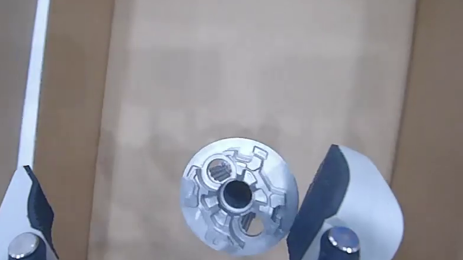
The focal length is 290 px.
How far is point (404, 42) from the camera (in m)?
0.167
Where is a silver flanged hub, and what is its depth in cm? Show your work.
Position in the image: (238, 201)
Opposite edges: (181, 196), (297, 196)
Size in pixels = 297 - 181 = 116 px
Physical size ≈ 4.3 cm
Depth = focal length · physical size / size in pixels = 290 · 4.3 / 116 = 10.8 cm
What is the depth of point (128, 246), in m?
0.208
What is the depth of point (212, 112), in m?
0.193
